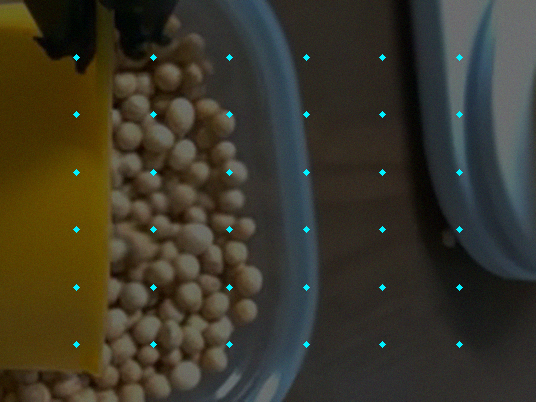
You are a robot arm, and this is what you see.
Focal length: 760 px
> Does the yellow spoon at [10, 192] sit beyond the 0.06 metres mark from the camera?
yes
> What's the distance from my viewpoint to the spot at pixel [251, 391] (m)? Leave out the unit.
0.177
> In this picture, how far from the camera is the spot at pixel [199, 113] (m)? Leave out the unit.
0.183
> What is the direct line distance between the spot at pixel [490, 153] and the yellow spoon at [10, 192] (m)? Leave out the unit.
0.254
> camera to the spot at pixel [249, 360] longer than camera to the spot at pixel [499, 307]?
no
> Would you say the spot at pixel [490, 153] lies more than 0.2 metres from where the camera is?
yes
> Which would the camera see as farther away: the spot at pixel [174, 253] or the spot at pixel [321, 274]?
spot at pixel [321, 274]
